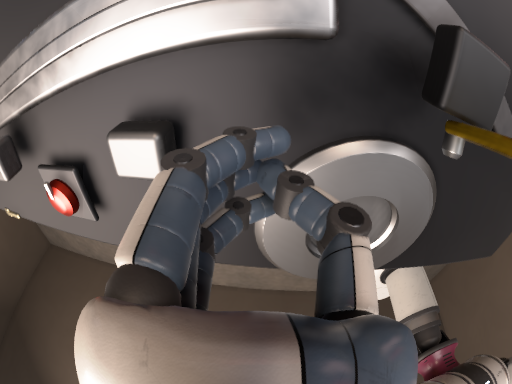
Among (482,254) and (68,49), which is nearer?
(68,49)

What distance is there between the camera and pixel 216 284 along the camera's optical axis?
190.5 centimetres

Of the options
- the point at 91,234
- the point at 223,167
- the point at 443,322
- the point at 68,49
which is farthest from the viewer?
the point at 443,322

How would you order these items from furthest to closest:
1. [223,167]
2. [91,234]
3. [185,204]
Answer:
1. [91,234]
2. [223,167]
3. [185,204]

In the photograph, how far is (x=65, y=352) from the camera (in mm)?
1045

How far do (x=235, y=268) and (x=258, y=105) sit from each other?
167.9cm

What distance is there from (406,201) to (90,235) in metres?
0.478

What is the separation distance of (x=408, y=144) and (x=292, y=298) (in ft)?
6.457

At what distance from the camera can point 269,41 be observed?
5.44 inches

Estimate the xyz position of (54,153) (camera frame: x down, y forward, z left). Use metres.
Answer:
(-0.052, 0.205, 0.270)

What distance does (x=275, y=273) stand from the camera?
5.633 feet

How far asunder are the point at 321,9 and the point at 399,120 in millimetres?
122

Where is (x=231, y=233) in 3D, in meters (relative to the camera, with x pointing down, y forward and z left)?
(0.023, 0.118, 0.013)

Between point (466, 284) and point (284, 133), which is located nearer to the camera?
point (284, 133)

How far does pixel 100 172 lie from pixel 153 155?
0.120 meters

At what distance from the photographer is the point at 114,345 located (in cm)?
2.4

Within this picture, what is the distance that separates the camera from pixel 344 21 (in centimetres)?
12.2

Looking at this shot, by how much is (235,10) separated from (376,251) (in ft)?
1.018

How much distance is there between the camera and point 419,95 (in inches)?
5.86

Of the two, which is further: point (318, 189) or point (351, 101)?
point (351, 101)

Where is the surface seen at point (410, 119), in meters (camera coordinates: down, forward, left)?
(-0.068, 0.165, -0.146)

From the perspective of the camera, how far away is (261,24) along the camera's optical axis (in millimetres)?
115

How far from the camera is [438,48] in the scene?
85mm
